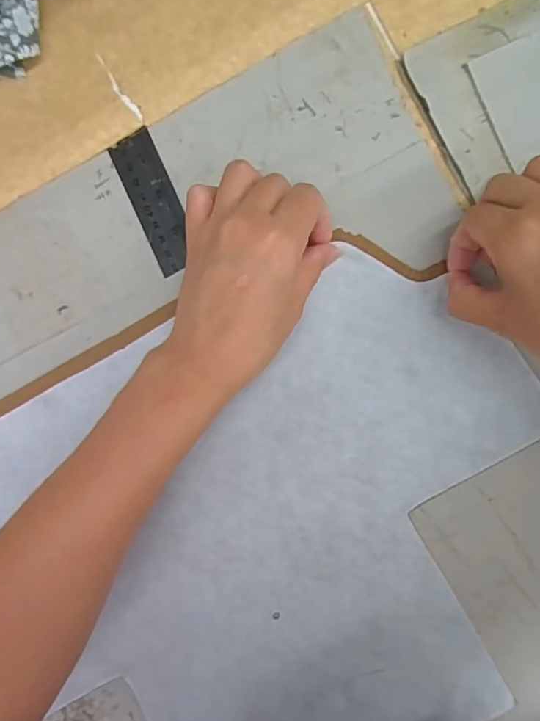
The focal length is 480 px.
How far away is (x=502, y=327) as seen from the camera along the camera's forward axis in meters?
0.265

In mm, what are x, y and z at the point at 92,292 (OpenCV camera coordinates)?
(-115, -43, 309)

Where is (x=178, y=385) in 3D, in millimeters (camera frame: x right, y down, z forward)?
(-46, 13, 240)

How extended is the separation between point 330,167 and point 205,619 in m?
0.297

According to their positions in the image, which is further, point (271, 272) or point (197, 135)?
point (197, 135)

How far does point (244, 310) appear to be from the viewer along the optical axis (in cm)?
24.3

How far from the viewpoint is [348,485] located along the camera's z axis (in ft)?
0.988

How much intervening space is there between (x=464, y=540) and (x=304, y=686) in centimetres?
13.6

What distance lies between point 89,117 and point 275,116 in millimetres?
117

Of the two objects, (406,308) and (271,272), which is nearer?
(271,272)

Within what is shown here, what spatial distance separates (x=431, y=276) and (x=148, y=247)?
180 mm

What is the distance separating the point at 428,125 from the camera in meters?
0.318

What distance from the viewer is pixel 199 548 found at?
11.64 inches

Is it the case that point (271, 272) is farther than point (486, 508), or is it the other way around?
point (486, 508)

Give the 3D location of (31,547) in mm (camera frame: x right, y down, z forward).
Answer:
(-110, 86, 212)

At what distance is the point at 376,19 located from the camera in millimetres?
321

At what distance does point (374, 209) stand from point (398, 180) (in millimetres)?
23

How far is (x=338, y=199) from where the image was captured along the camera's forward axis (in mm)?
316

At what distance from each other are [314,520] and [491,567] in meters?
0.114

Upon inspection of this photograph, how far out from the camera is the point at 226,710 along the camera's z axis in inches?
11.33

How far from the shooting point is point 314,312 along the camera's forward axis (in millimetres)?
306
